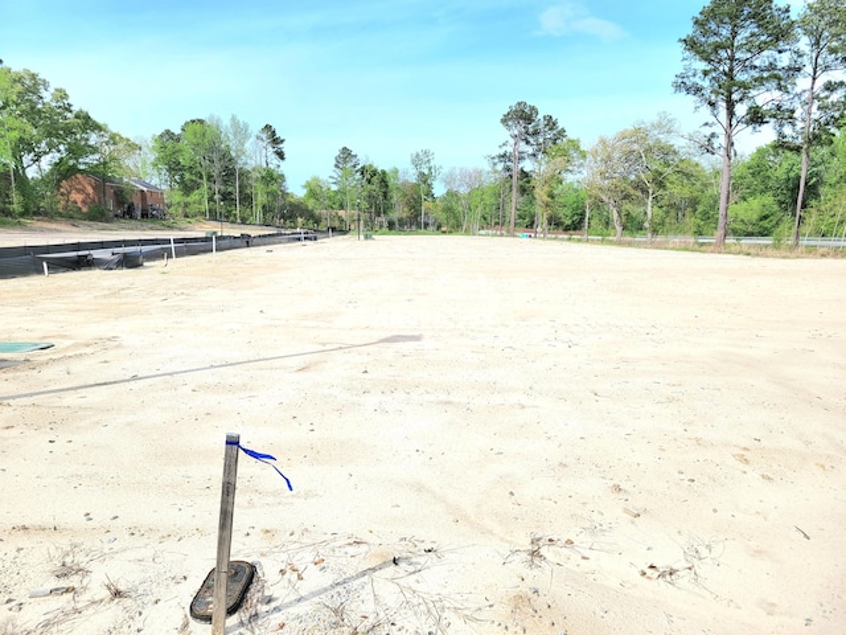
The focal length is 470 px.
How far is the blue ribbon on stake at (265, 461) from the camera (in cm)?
174.2
